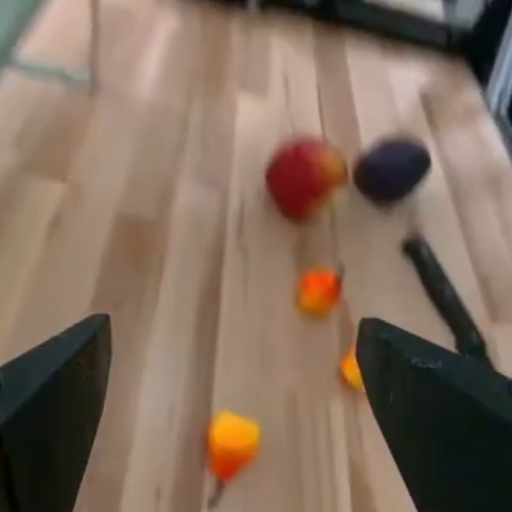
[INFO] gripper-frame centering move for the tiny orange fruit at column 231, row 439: 1.1 cm right and 12.3 cm down
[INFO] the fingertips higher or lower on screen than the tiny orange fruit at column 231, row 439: higher
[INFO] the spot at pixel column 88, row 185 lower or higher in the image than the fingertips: higher
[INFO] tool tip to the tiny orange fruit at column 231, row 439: 16.6 cm
